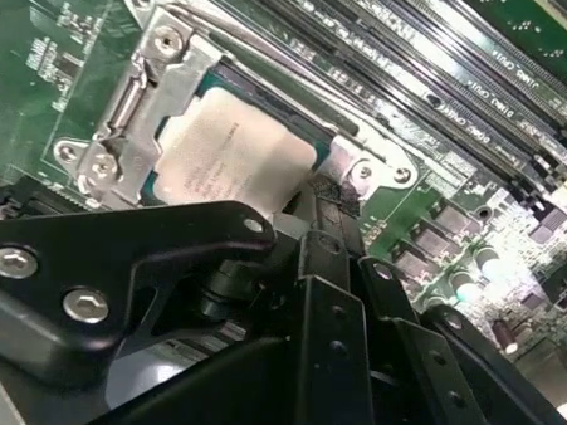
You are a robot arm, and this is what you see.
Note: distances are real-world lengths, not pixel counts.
| pixel <73, 311> to pixel <380, 331> dist | 6.0 centimetres |
| estimated depth of pixel <245, 69> | 14.6 centimetres |
| proximity winner pixel <425, 420> vs pixel <507, 318> | Pixel <425, 420> |
| pixel <543, 151> camera range | 15.2 centimetres |
| pixel <216, 406> camera depth | 6.8 centimetres |
| pixel <216, 406>–pixel <507, 318> distance | 15.2 centimetres |
| pixel <73, 311> depth from viewpoint | 6.8 centimetres |
